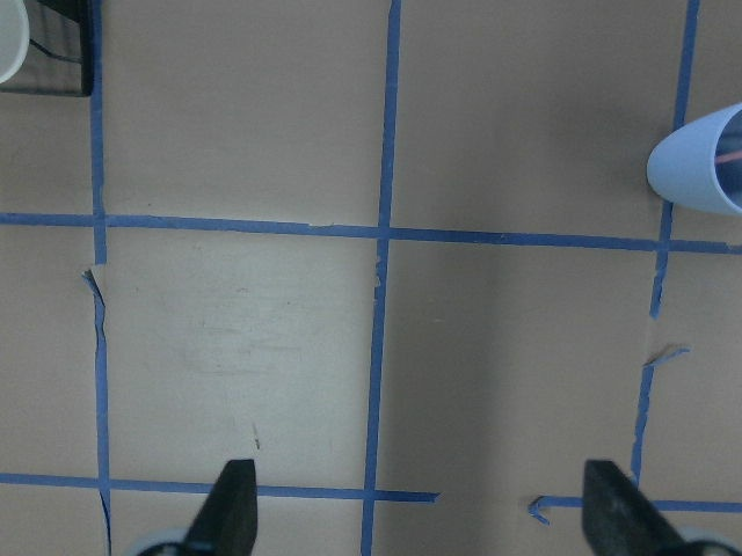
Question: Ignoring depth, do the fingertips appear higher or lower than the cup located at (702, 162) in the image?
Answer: lower

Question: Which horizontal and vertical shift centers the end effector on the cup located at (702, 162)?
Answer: 8.1 inches right, 4.4 inches up

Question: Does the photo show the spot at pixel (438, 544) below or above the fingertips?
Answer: below

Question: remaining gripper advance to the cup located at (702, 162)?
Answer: 8.4 inches

